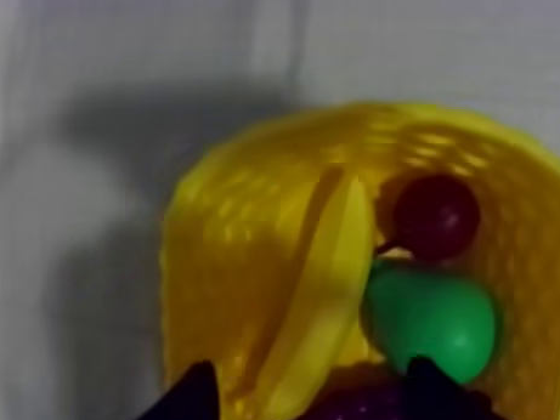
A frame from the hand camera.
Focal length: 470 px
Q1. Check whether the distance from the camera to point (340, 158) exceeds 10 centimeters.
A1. Yes.

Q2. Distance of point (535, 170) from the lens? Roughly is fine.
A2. 19 centimeters.

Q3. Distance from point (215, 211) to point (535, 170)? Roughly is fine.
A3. 15 centimeters.

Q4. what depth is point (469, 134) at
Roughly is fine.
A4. 19 centimeters.

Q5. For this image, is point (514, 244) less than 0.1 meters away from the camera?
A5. No.

